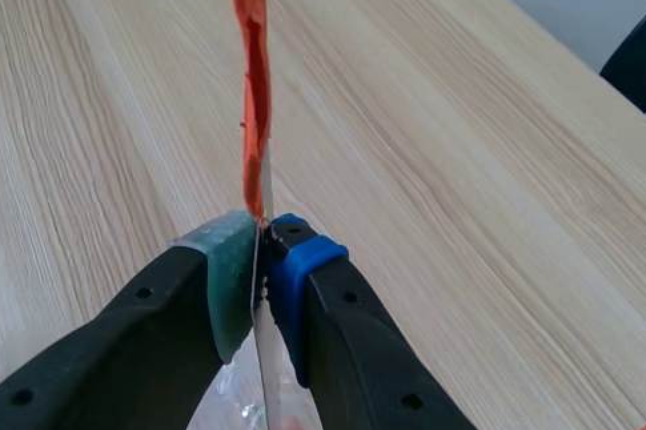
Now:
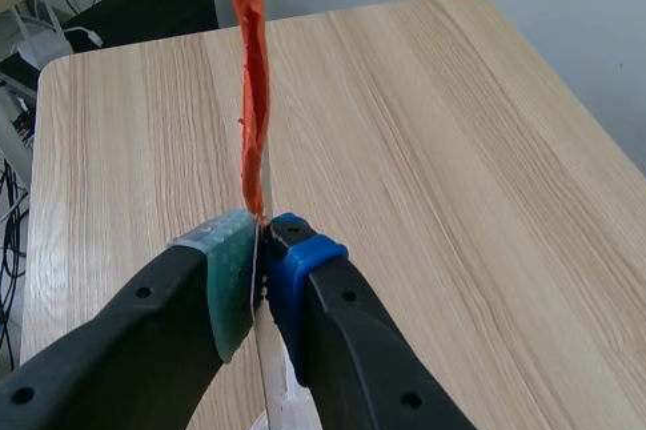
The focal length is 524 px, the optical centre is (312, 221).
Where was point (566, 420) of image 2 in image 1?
[536, 293]
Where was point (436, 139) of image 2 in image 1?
[339, 27]
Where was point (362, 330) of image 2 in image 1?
on the gripper
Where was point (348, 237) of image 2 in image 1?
hidden
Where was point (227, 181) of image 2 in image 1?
[101, 101]
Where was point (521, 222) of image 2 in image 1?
[447, 101]
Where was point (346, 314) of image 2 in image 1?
on the gripper
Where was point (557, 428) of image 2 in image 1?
[529, 303]
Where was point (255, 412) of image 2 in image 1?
hidden
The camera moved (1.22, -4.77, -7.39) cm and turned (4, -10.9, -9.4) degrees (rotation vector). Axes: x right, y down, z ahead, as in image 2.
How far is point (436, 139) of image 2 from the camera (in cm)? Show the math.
Match in image 1: (339, 27)
Lens distortion: small
Corrected for the turn = (339, 27) rotated by (-4, 10.9, 9.4) degrees = (468, 77)
Shift in y = 77 - 139 = -62 px
Pixels from centre = 77 - 221 = -144 px
Depth = (focal length * move down - pixels from centre * move ahead) / shift = (524 * (-4.77) - (-144) * (-7.39)) / (-62) = (-2499.48 - 1064.16) / (-62) = -3563.64 / (-62) = 57.5 cm
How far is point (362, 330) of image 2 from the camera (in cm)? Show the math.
Match in image 1: it moves with the camera, so can't triangulate
Depth: about 7.8 cm
